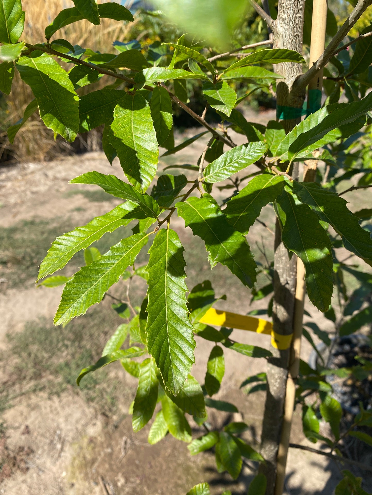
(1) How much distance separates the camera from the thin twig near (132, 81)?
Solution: Around 0.489 m
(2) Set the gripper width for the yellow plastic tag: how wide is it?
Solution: Around 0.020 m
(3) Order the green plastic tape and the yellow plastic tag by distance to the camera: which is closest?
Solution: The green plastic tape
